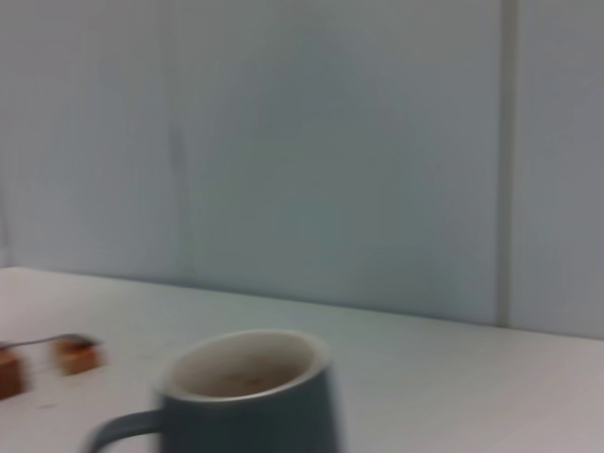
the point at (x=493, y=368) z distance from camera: 45.6 cm
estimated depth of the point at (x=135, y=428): 33.0 cm
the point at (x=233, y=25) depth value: 65.2 cm
